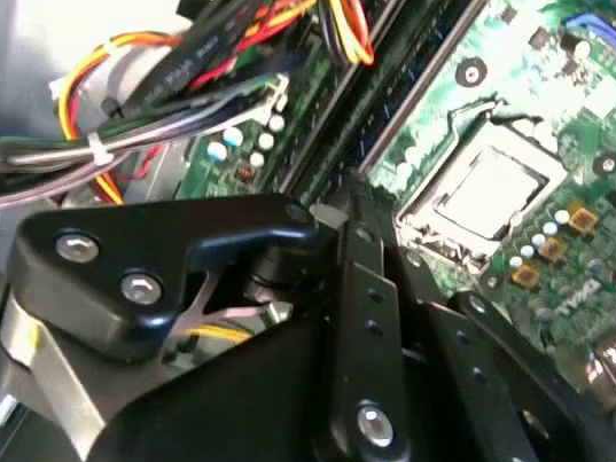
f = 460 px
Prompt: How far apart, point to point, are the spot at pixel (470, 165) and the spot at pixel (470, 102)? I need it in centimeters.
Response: Looks like 2.6 centimeters.

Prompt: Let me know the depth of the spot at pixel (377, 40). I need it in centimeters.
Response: The spot at pixel (377, 40) sits about 16.2 centimeters away.

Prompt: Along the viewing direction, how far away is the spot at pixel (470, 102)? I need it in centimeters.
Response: Close to 17.6 centimeters.

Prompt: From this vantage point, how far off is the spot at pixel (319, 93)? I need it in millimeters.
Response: It's about 170 millimeters away.

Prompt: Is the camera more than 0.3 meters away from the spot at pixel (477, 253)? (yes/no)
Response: no

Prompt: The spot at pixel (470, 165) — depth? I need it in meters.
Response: Looks like 0.186 meters.

